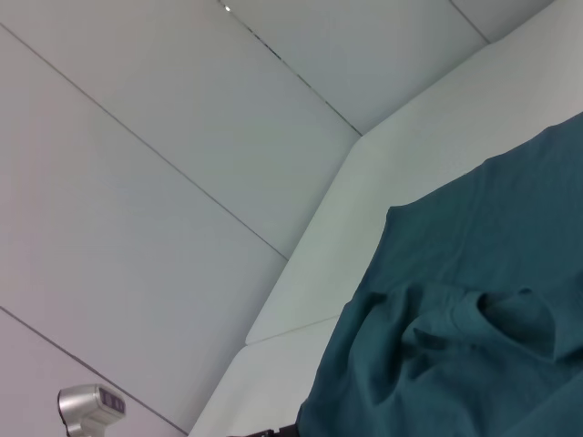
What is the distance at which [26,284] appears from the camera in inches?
34.91

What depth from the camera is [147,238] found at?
3.300ft

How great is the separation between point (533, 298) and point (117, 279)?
711mm

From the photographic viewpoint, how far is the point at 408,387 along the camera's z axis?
0.517 m

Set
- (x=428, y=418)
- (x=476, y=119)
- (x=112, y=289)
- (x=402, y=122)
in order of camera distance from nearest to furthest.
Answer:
(x=428, y=418), (x=476, y=119), (x=112, y=289), (x=402, y=122)

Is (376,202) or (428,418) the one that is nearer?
(428,418)

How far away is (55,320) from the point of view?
2.927ft

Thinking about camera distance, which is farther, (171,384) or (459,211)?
(171,384)

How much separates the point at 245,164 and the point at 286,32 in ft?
0.977

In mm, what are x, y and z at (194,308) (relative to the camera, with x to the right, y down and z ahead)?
(-188, 160, 1012)

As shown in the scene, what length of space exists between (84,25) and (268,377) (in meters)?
0.740

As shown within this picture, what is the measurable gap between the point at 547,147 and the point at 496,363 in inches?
10.77

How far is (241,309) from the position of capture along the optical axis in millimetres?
1058

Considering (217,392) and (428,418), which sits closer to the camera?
(428,418)

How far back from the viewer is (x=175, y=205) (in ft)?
3.452

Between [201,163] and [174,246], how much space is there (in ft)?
0.601

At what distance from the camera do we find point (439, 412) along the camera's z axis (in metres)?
0.453

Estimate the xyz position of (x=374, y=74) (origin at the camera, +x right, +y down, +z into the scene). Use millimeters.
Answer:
(165, -310, 1169)

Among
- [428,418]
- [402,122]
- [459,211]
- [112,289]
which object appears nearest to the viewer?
[428,418]

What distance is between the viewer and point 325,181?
124.4cm

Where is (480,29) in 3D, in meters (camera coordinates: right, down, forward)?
(0.330, -0.345, 1.001)

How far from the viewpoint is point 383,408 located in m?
0.525

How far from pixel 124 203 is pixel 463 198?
612 millimetres
